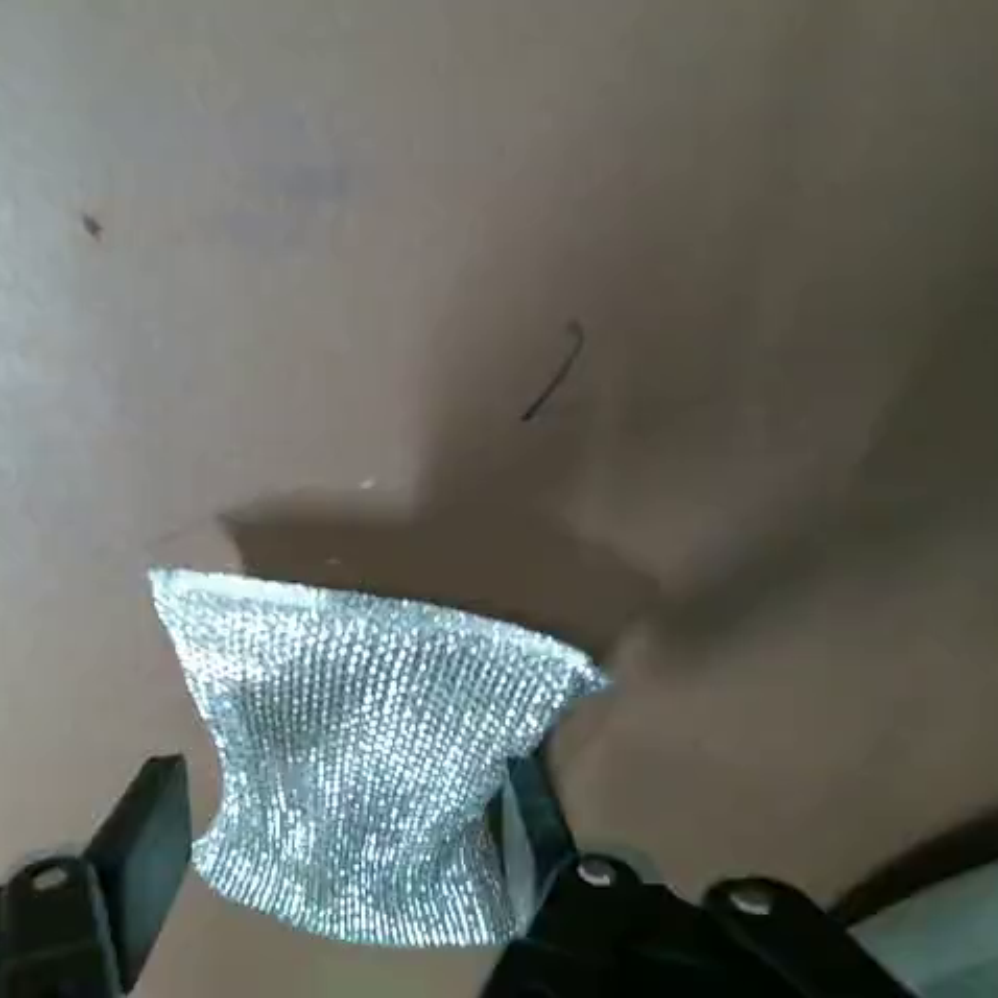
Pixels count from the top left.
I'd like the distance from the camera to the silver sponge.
167 mm
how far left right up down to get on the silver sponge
right by 3 mm, up by 8 mm
